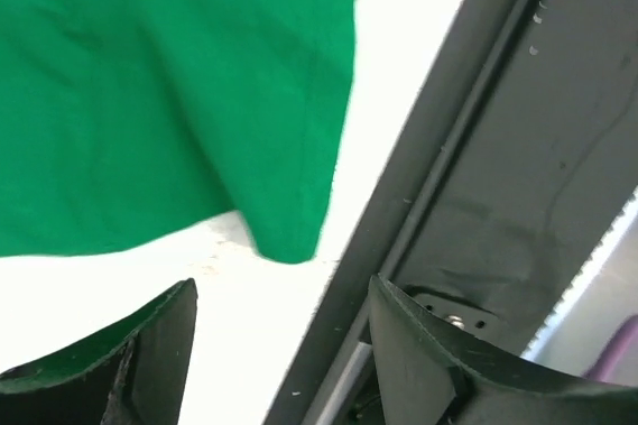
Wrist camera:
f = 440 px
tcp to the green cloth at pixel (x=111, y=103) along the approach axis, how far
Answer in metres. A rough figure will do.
The green cloth at pixel (x=111, y=103) is 0.11m ahead.

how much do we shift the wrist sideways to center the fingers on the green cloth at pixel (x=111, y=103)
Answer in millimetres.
85mm left to line up with the green cloth at pixel (x=111, y=103).

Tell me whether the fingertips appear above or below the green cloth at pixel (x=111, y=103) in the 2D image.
In the 2D image, the fingertips are below the green cloth at pixel (x=111, y=103).

